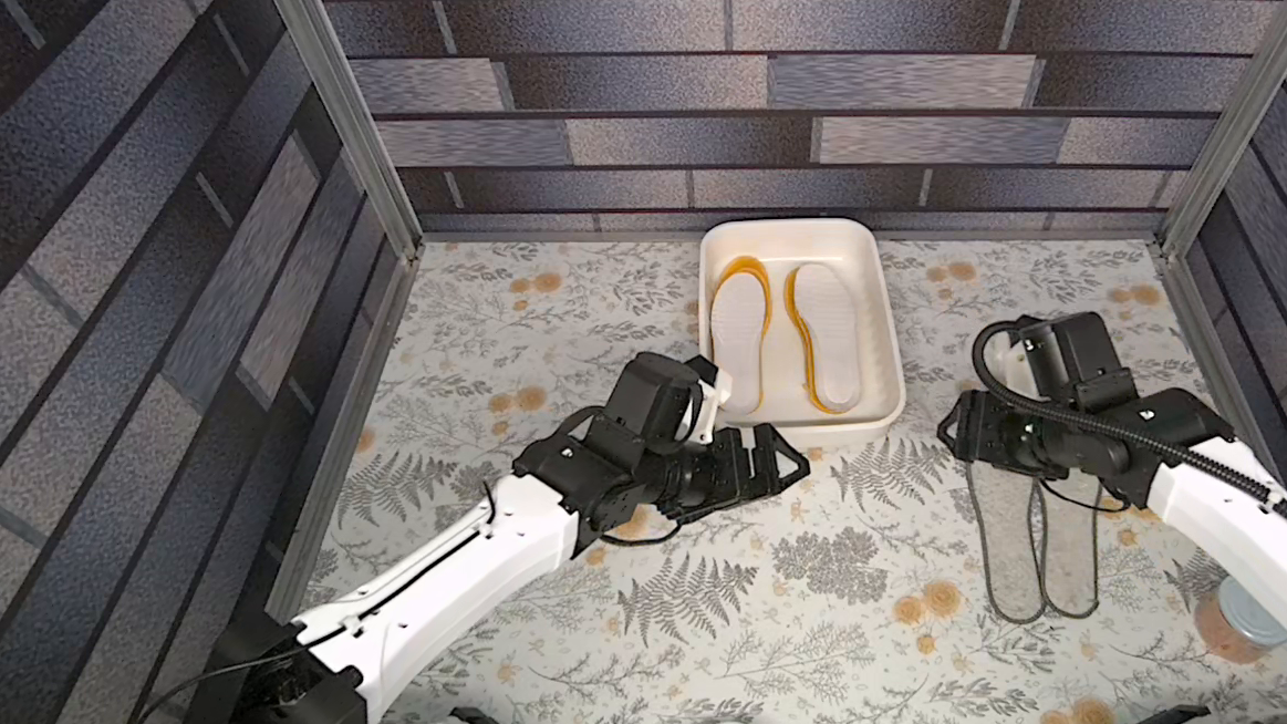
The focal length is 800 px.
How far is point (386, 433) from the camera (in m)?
1.025
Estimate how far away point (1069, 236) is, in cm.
124.6
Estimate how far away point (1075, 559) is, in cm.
91.7
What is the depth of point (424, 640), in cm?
46.8
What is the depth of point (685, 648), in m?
0.856
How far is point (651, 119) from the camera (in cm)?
111.7
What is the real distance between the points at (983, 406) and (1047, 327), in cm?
11.4
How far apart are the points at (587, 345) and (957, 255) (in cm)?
56.6
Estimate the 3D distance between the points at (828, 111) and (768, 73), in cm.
10.2
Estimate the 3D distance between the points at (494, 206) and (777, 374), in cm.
52.6
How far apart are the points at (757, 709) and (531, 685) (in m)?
0.234
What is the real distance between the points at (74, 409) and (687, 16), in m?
0.740
